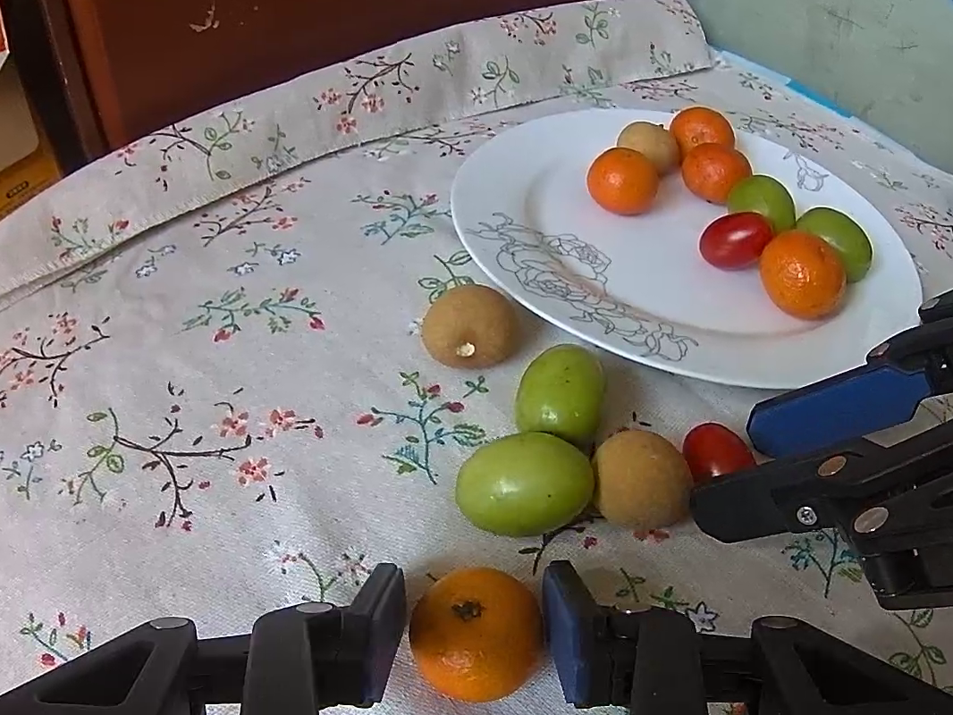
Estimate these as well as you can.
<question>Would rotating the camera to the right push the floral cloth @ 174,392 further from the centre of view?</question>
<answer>yes</answer>
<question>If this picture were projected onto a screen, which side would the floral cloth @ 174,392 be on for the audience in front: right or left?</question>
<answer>left</answer>
